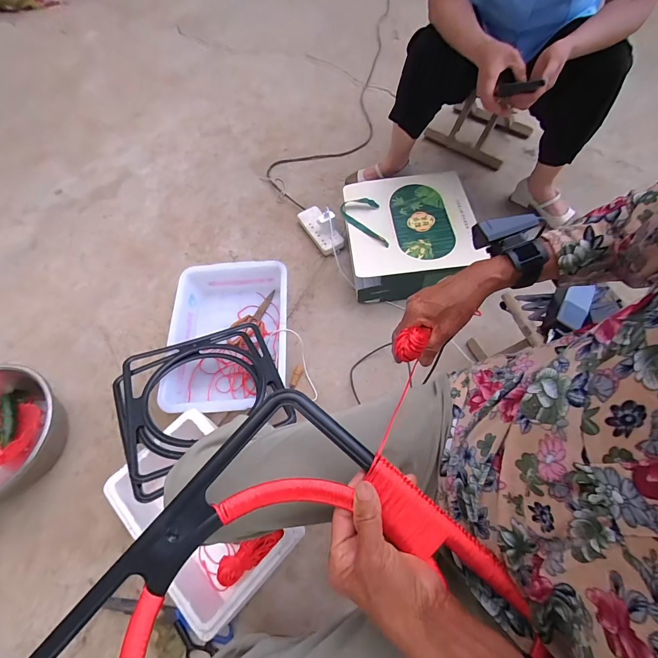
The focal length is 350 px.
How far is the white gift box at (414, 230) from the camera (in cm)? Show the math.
Opposite edges: (347, 243), (476, 220)
Real span ≈ 37.9 cm
Apparent span = sqrt((476 - 347)^2 + (243 - 220)^2) = 131 px
Distance = focal length * real span / apparent span = 350 * 37.9 / 131 = 101.3 cm
